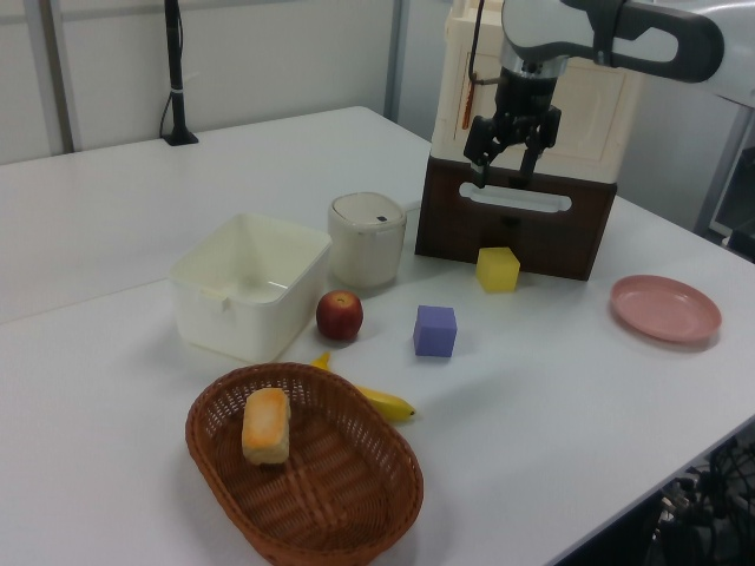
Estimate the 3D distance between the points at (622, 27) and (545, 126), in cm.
34.3
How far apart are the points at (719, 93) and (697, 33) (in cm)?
6.4
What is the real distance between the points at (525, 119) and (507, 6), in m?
0.23
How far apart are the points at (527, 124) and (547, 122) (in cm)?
4.4
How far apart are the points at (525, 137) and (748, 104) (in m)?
0.36
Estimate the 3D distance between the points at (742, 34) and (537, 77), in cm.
31.8
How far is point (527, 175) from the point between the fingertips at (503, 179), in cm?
4.3
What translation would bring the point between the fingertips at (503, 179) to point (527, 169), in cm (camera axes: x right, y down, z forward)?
3.9, -1.7, 1.3
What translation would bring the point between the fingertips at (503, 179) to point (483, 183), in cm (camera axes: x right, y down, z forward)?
-3.4, 1.0, -3.5
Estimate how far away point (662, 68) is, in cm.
67.3
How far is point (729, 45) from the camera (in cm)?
63.4
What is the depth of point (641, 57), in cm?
68.2
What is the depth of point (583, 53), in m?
0.73
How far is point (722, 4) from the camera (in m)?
0.64
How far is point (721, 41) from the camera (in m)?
0.63
